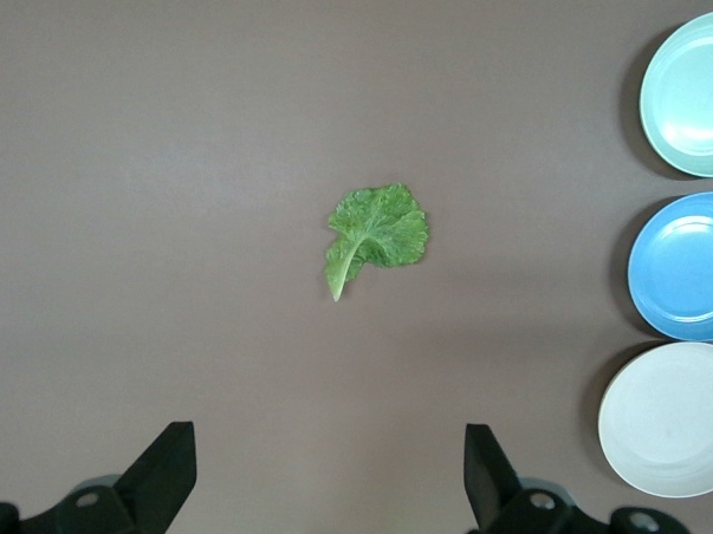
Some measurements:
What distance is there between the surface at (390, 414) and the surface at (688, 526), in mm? 469 mm.
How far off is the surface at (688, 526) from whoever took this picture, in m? 0.657 m.
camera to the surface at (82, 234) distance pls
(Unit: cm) 63.4 cm.
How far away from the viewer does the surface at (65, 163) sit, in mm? 624 mm.
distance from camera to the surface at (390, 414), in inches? 25.6 in.
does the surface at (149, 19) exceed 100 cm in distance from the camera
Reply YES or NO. NO.
